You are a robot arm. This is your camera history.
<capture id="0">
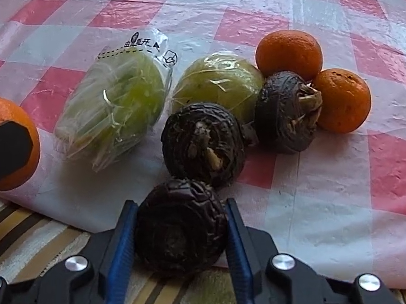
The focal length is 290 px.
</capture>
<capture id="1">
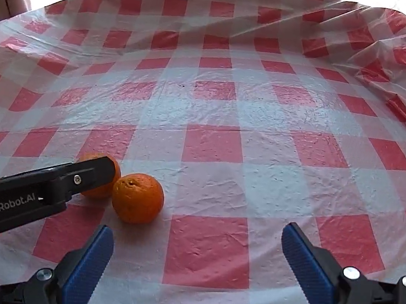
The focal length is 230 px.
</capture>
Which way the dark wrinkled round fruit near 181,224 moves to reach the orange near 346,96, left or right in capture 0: right.
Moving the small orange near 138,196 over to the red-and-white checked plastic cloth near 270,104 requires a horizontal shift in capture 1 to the right.
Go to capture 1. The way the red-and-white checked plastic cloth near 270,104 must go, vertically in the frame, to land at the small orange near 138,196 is down.
